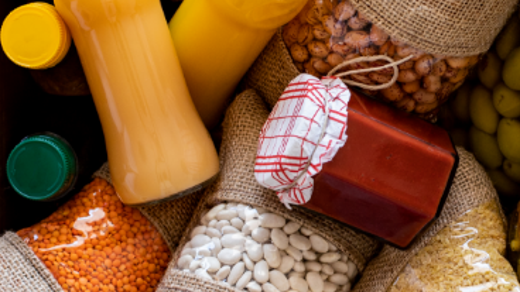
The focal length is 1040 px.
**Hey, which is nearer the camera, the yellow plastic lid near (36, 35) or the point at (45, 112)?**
The yellow plastic lid near (36, 35).

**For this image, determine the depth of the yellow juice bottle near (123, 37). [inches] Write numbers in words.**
Twenty-three inches.

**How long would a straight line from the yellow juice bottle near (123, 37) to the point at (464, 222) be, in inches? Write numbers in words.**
Nine inches.

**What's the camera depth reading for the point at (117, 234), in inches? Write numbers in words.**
Twenty-five inches.

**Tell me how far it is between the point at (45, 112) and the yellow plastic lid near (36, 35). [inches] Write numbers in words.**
Five inches.

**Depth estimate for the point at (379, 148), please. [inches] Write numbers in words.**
Twenty-three inches.

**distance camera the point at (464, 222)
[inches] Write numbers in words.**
Twenty-four inches.

